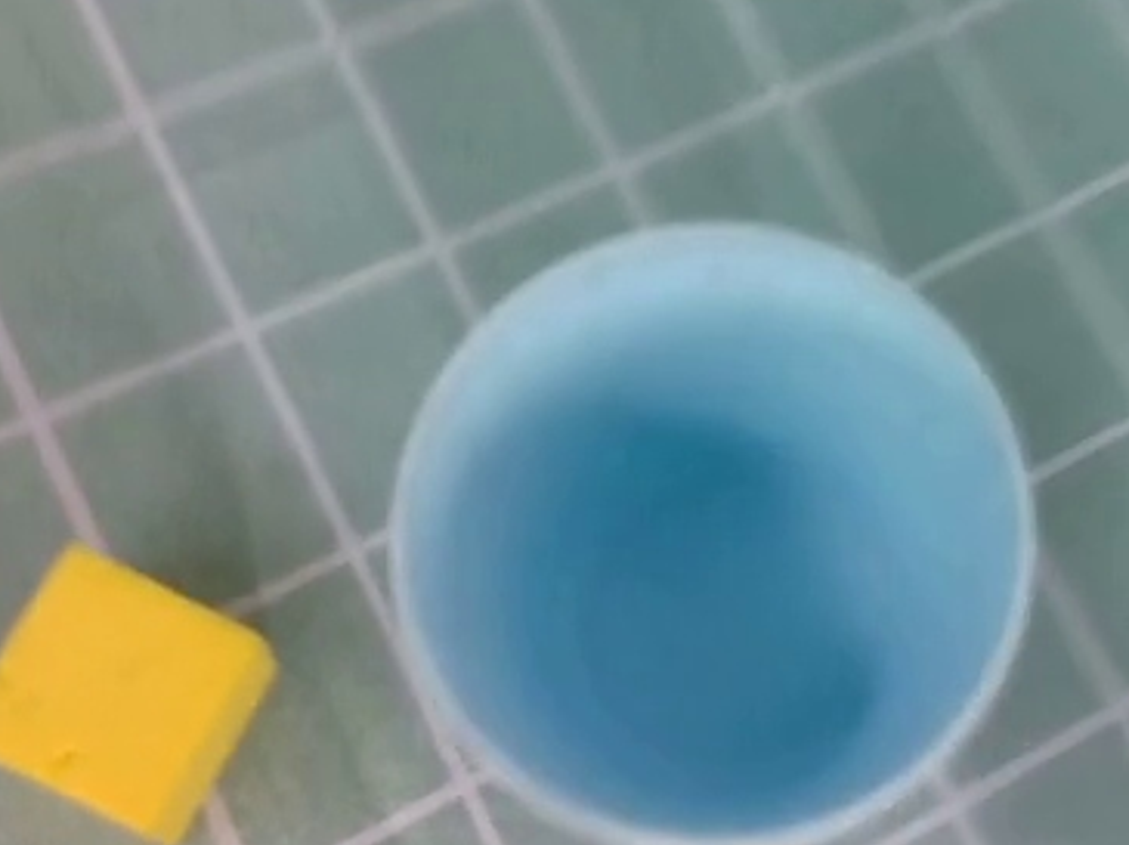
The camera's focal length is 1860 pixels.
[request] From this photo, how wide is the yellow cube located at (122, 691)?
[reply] ~4.2 cm
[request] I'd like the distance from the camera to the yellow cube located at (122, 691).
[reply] ~31.7 cm
